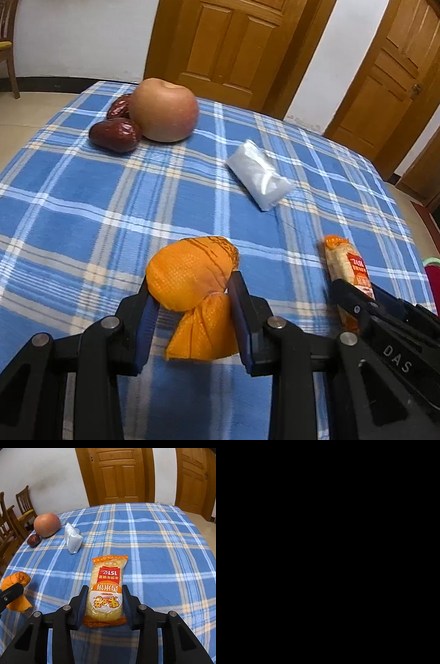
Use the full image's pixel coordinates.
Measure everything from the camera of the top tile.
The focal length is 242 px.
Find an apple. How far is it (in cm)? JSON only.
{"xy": [164, 110], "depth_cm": 21.1}
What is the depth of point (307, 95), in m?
1.33
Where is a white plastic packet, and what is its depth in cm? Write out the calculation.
Pixel: (256, 174)
Endpoints: (245, 188), (271, 163)
Size in the image = sqrt((271 - 245)**2 + (188 - 163)**2) = 36 px
Physical size ~ 3.4 cm
Distance from the camera = focal length * physical size / size in the image = 242 * 3.4 / 36 = 22.9 cm
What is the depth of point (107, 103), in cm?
28.4
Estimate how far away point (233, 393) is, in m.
0.11
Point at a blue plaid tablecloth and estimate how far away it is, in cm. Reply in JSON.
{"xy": [62, 230], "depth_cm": 15.5}
